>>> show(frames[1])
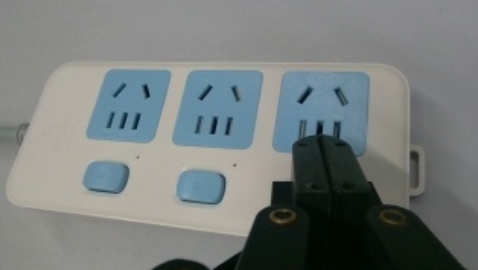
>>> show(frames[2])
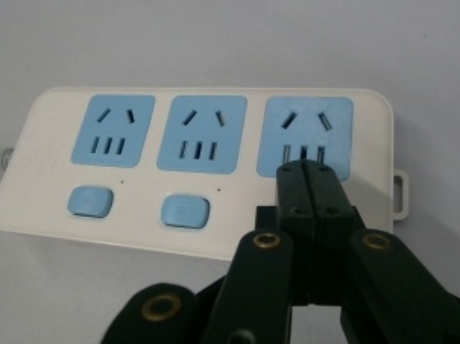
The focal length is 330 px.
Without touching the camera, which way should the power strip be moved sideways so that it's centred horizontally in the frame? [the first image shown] right
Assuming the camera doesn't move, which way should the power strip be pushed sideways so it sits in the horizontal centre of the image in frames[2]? right
